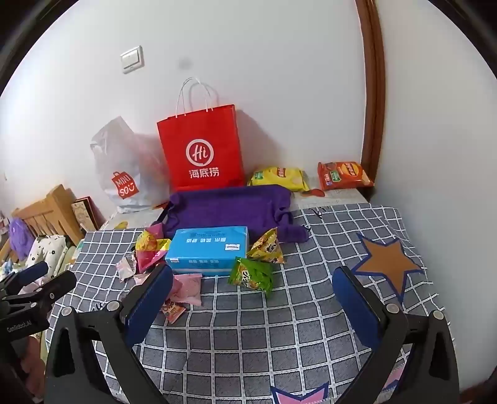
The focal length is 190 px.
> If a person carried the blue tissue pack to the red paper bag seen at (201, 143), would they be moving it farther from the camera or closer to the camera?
farther
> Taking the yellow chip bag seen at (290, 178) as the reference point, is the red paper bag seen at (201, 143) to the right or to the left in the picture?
left
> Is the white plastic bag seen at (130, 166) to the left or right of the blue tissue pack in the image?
left
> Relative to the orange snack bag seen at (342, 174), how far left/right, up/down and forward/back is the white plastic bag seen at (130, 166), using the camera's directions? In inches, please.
26.5 inches left, 0.5 inches up, 4.2 inches back
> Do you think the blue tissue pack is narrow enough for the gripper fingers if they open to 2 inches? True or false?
false
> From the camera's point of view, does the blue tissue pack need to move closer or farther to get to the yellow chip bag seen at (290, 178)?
farther
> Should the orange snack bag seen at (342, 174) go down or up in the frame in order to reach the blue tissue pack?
down
